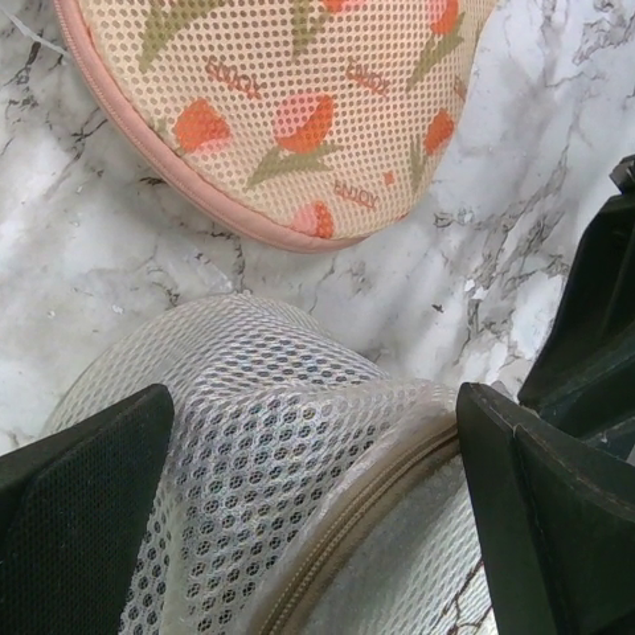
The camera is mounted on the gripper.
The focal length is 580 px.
Can you tell me the distance from the gripper's fingers to the orange flowered pouch located at (283, 99)?
Answer:
About 122 millimeters straight-line.
